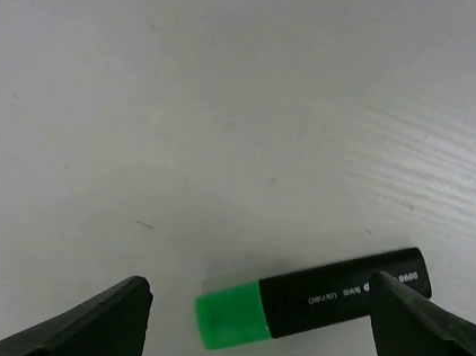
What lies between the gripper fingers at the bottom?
a black and green marker-like cylinder
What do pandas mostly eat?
bamboo
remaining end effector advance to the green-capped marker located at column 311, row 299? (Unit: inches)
0.7 in
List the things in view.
black and green cylinder, pale surface, two dark gripper fingers
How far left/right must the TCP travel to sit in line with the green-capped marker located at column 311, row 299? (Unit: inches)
Right 0.8 in
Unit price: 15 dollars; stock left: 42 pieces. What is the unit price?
15 dollars
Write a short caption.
A black and green cylinder lies on a pale surface near a gripper's dark fingers.
